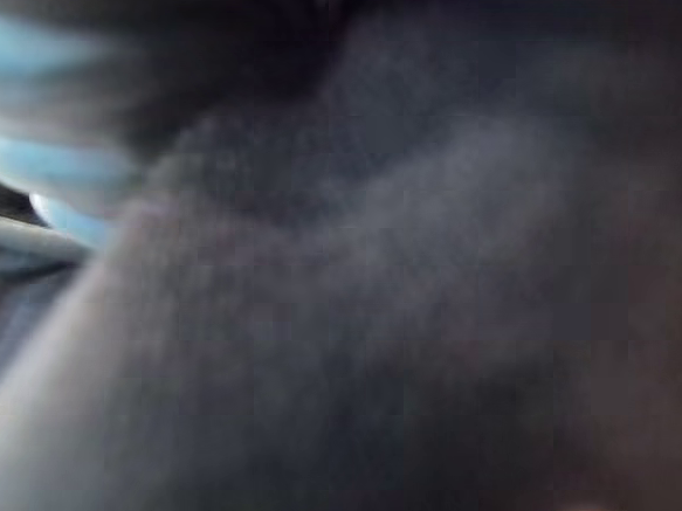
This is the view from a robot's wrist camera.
Input: Is pixel (x=170, y=177) less than 100mm from the camera? True or false?
Output: True.
Input: Could you check if pixel (x=411, y=330) is closer to the camera than 100mm? True or false?
Output: True.
Input: Guess how far pixel (x=656, y=14) is from the lens. Tell me briefly.
Output: Seen from the camera, pixel (x=656, y=14) lies at a depth of 75mm.
Input: What's the range from the camera to pixel (x=666, y=208)? Tell me briefly.
Output: The range from the camera to pixel (x=666, y=208) is 68mm.
Input: distance pixel (x=618, y=27) and pixel (x=565, y=99)
Tell me briefly.
Output: Between pixel (x=618, y=27) and pixel (x=565, y=99), the distance is 19mm.
Input: Can you tell how far pixel (x=565, y=99) is from the camera? Tell me briefly.
Output: The camera sees pixel (x=565, y=99) at a depth of 72mm.
Input: the depth at pixel (x=618, y=27)? Tell me briefly.
Output: Relative to the camera, pixel (x=618, y=27) sits at a depth of 75mm.
Input: How far is pixel (x=435, y=59) from me, looking through this camera? Tell me briefly.
Output: In camera coordinates, pixel (x=435, y=59) has a depth of 71mm.
